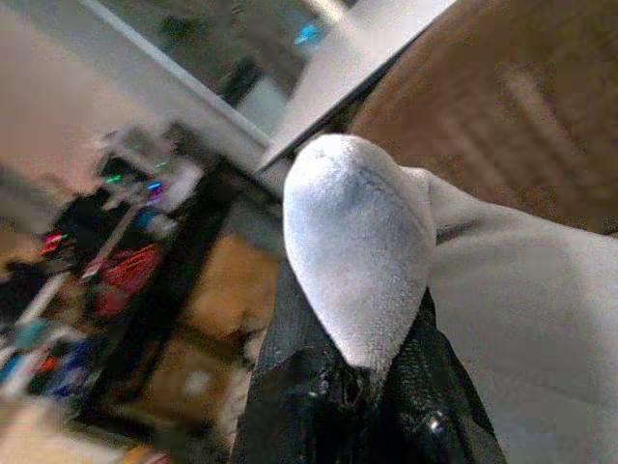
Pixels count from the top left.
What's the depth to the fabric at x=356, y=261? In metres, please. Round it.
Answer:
It's roughly 0.06 metres from the lens.
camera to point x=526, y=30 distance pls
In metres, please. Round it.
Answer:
Roughly 0.48 metres.
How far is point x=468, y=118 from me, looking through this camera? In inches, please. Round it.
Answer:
It's about 22 inches away.
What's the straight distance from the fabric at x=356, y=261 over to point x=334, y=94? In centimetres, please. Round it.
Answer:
roughly 79 centimetres
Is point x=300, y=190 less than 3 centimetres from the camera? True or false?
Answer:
False
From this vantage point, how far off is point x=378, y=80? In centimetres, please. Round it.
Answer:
The camera is 69 centimetres from point x=378, y=80.
